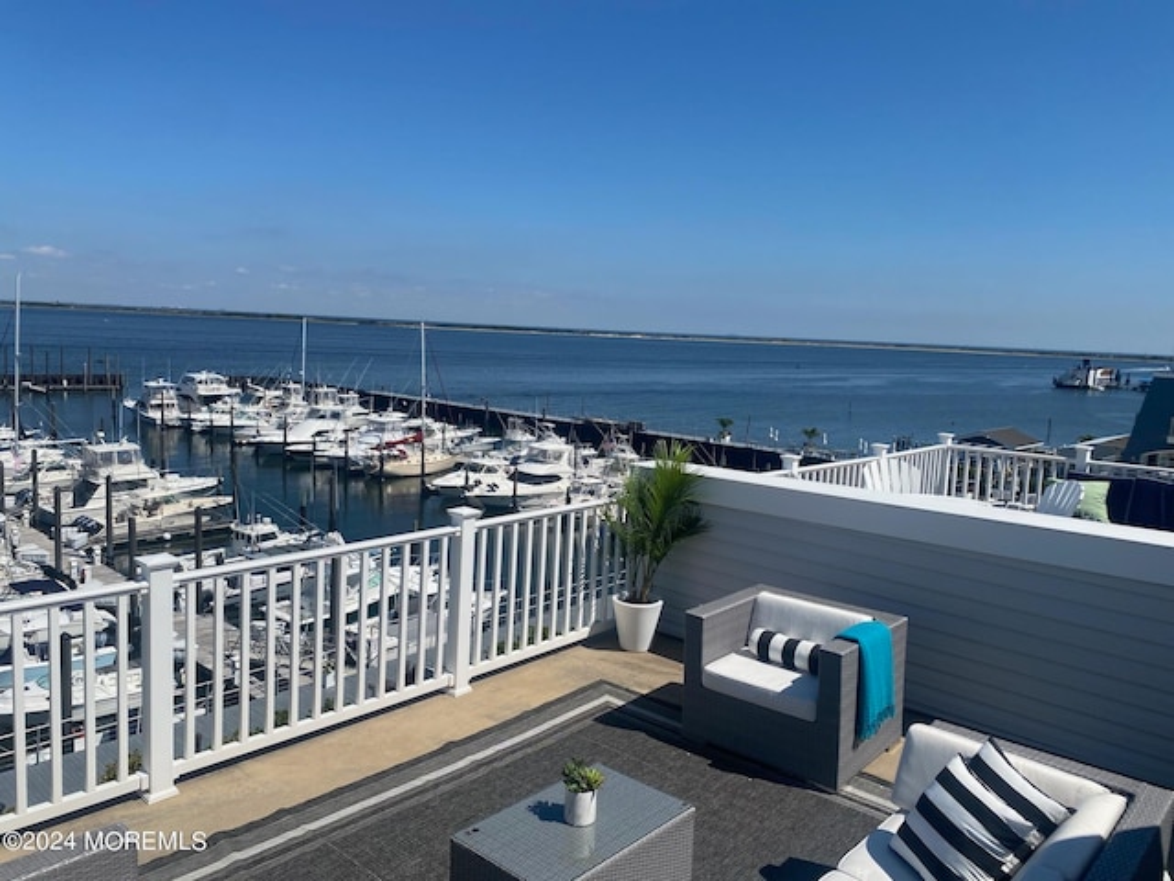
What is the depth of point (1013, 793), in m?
2.277
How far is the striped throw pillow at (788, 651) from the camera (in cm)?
378.7
